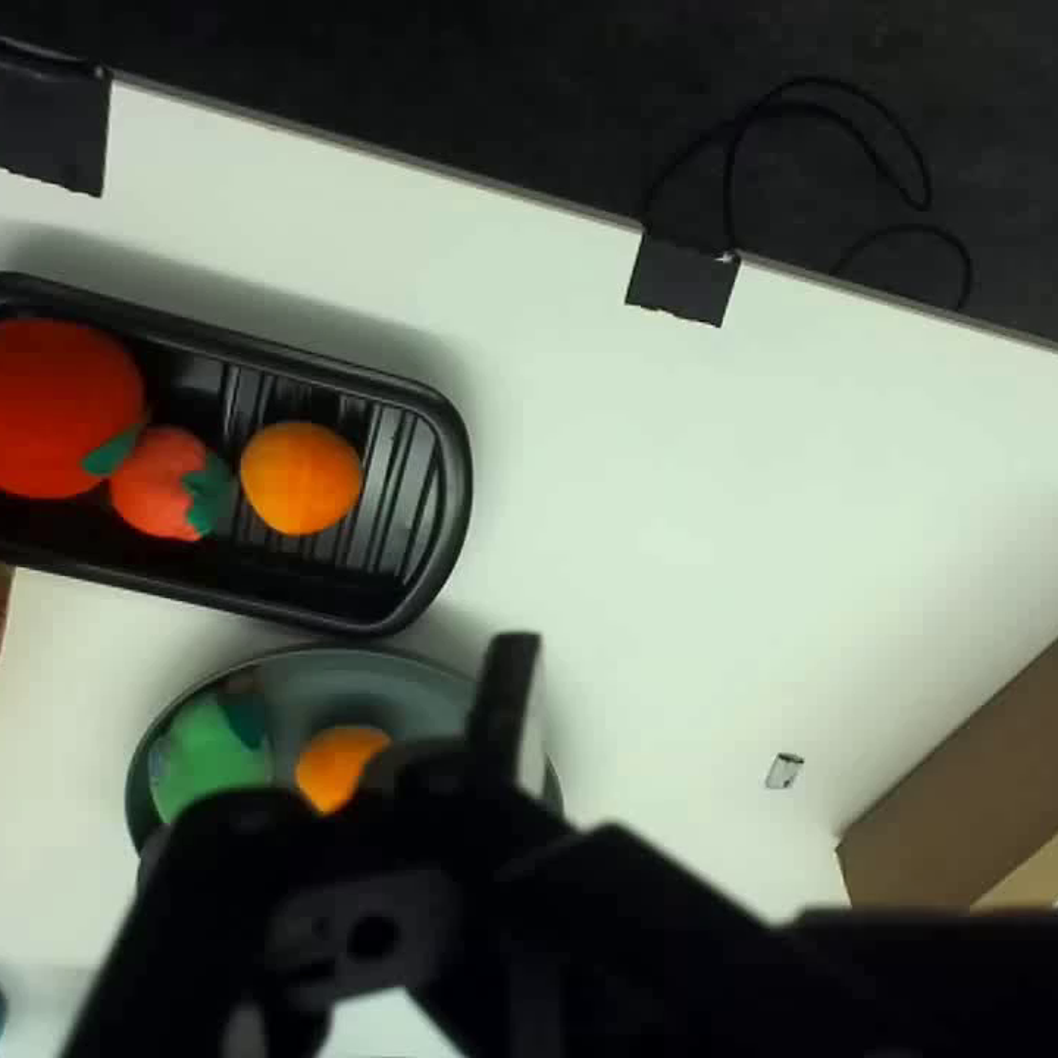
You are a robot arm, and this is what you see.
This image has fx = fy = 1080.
Check whether the smaller red toy at (169,487) measures more than 20 millimetres from side to side. (Y/N)
Y
How about the orange ball at (300,468), does it exceed 40 millimetres across? (Y/N)
Y
Which of the smaller red toy at (169,487) and the brown cardboard box at (1019,805) is the camera farther from?
The brown cardboard box
Report the depth value at the orange ball at (300,468). I need it in millimetres.
Roughly 525 millimetres
